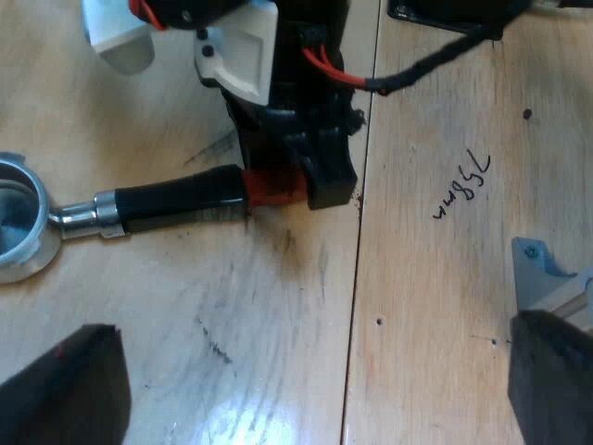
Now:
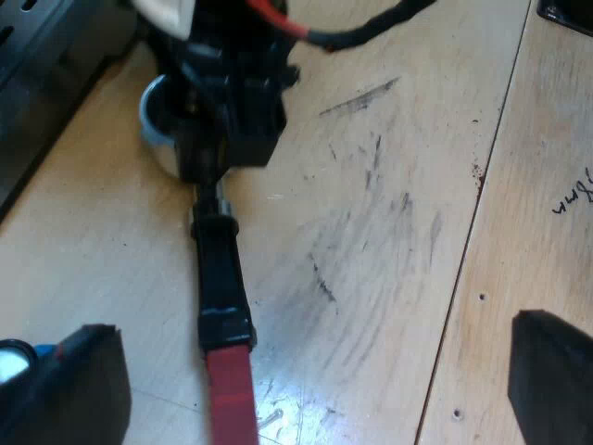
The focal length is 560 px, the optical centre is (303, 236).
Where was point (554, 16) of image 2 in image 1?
[404, 15]
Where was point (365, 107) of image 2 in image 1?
[231, 147]
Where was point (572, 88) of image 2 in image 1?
[433, 87]
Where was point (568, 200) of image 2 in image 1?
[446, 203]
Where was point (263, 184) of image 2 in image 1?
[135, 254]
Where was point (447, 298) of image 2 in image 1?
[345, 332]
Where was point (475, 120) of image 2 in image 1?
hidden
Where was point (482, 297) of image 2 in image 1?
[379, 321]
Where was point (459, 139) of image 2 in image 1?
hidden
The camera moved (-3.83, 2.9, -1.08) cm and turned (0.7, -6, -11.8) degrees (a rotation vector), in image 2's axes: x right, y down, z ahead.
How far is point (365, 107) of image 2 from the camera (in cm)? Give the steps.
In image 1: (231, 147)
Lens distortion: small
With the camera's turn undone = (231, 147) rotated by (-0.7, 6, 11.8) degrees = (309, 148)
Shift in x = 309 - 365 = -56 px
Pixels from centre = 309 - 303 = 6 px
Depth = (focal length * move right - pixels from centre * move ahead) / shift = (560 * (-3.83) - 6 * (-1.08)) / (-56) = (-2144.8 - (-6.48)) / (-56) = -2138.32 / (-56) = 38.2 cm
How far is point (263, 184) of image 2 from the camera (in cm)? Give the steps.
In image 1: (135, 254)
Lens distortion: small
With the camera's turn undone = (135, 254) rotated by (-0.7, 6, 11.8) degrees = (196, 232)
Shift in x = 196 - 263 = -67 px
Pixels from centre = 196 - 303 = -107 px
Depth = (focal length * move right - pixels from centre * move ahead) / shift = (560 * (-3.83) - (-107) * (-1.08)) / (-67) = (-2144.8 - 115.56) / (-67) = -2260.36 / (-67) = 33.7 cm
